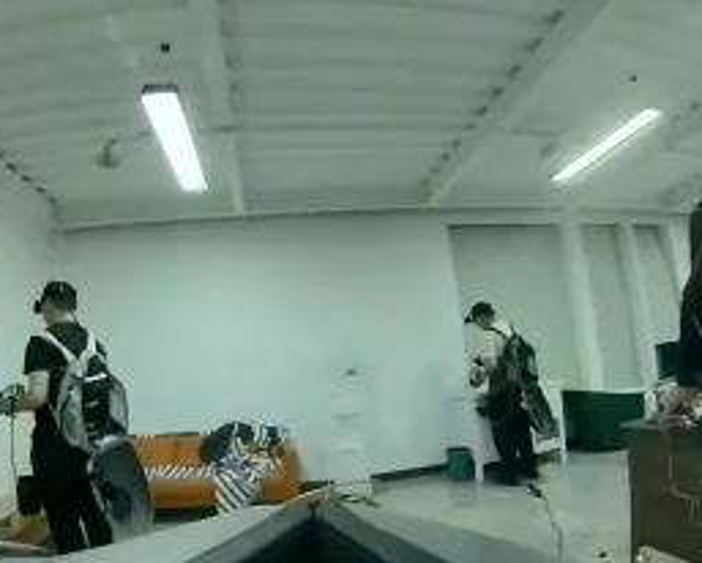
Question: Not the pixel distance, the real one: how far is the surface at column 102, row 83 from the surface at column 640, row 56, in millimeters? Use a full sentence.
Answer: Going straight from the surface at column 102, row 83 to the surface at column 640, row 56 covers 3445 millimeters.

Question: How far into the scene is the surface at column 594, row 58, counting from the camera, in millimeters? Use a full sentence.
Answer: The range from the camera to the surface at column 594, row 58 is 2390 millimeters.

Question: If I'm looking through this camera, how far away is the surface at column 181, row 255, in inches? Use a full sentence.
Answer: The depth of the surface at column 181, row 255 is 147.6 inches.

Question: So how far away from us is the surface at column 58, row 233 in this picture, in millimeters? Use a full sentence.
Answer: The surface at column 58, row 233 is at a depth of 3527 millimeters.

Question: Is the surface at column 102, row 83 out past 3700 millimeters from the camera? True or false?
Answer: False

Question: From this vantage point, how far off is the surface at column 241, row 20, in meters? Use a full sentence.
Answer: The surface at column 241, row 20 lies at roughly 1.880 meters from the camera.

